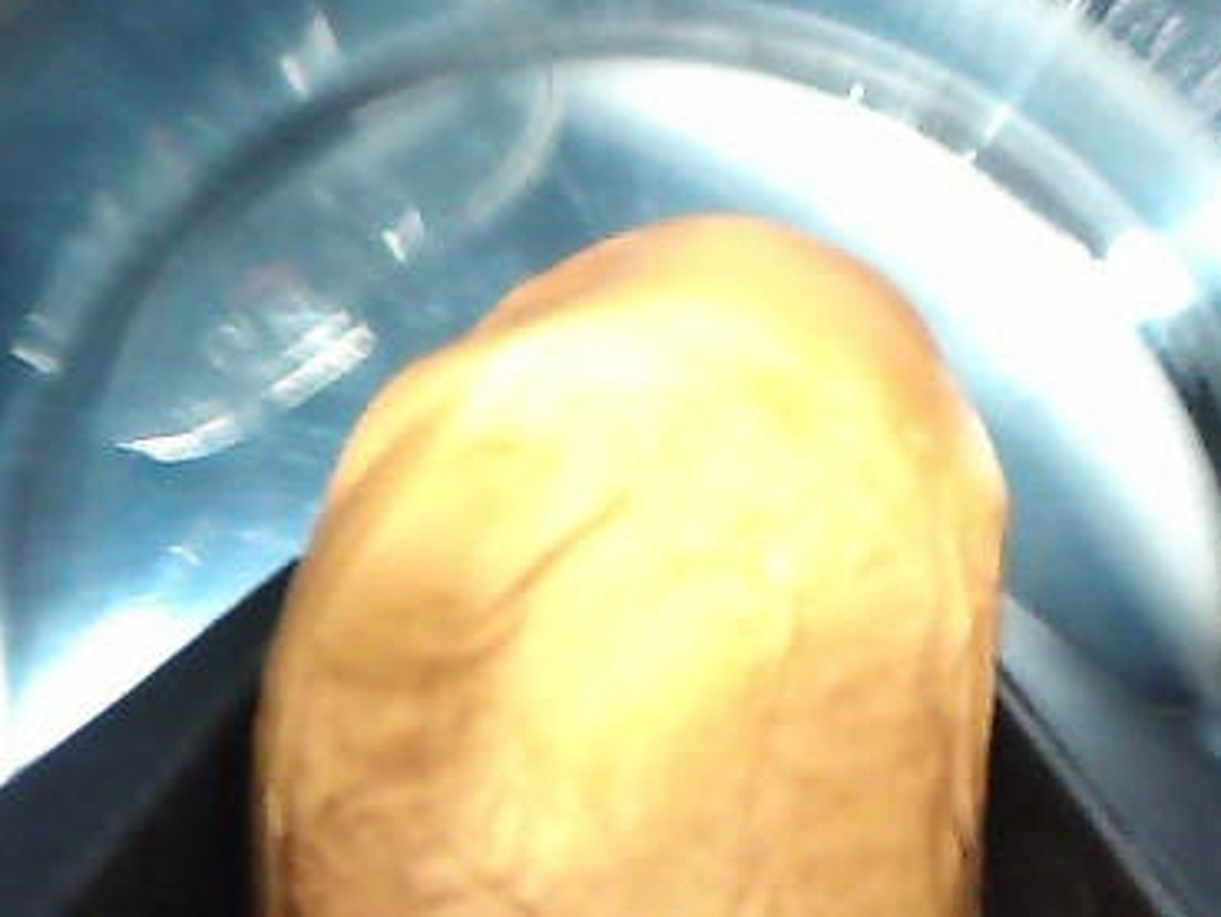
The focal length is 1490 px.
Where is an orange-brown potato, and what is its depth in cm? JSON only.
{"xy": [627, 686], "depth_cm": 8.5}
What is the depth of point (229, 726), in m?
0.095
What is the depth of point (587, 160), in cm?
15.8
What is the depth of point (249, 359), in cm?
16.0
